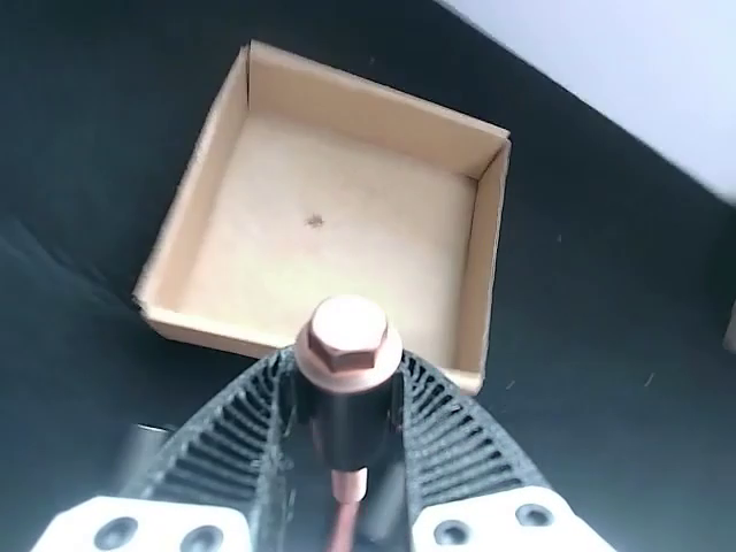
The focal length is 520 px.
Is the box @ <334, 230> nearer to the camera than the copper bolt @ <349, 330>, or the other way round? the copper bolt
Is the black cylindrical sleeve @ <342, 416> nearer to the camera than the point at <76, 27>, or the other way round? the black cylindrical sleeve @ <342, 416>
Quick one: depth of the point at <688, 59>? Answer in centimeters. 32.0 centimeters
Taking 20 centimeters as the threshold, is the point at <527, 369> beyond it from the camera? yes
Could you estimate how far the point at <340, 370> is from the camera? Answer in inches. 4.4 inches
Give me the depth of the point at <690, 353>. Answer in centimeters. 32.5 centimeters
